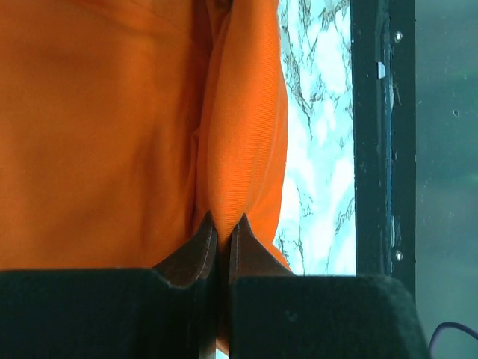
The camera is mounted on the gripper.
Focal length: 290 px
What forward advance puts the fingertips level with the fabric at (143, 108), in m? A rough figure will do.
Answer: Approx. 0.04m.
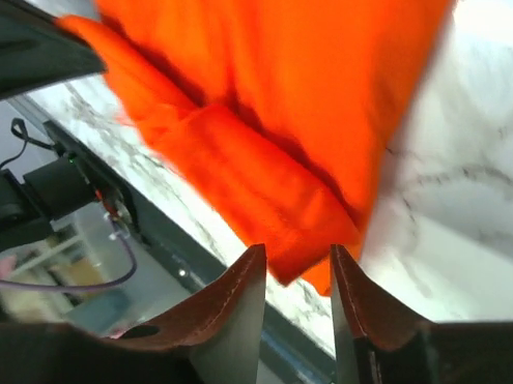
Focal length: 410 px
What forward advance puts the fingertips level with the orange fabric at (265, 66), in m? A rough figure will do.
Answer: Approx. 0.06m.
